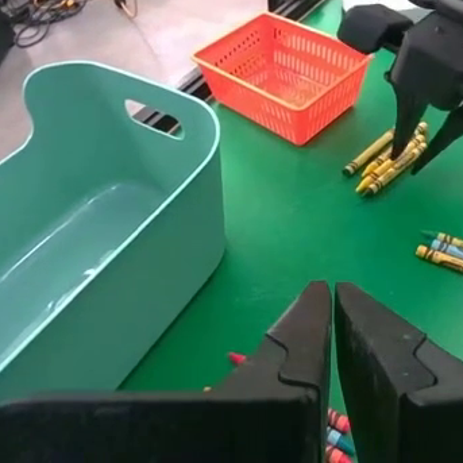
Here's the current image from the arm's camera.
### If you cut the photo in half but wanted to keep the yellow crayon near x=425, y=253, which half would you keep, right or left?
right

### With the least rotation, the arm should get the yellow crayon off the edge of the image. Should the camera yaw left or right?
left

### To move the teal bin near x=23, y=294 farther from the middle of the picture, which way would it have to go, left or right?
left

